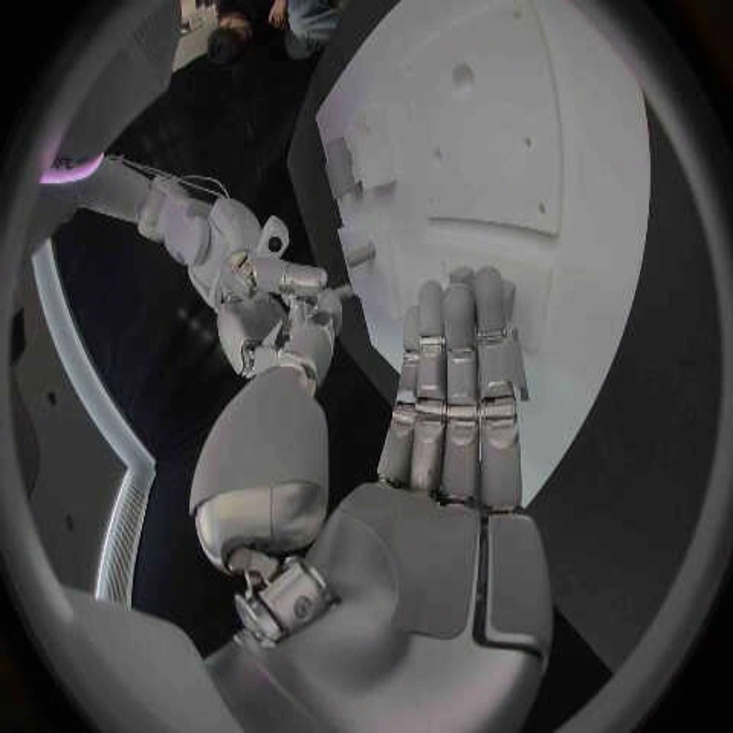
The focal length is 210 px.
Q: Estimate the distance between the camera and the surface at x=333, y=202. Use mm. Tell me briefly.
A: The camera is 351 millimetres from the surface at x=333, y=202.
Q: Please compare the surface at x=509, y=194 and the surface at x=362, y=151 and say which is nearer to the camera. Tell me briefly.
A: Should be the surface at x=509, y=194.
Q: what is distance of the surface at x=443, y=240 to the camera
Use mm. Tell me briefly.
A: Roughly 160 millimetres.
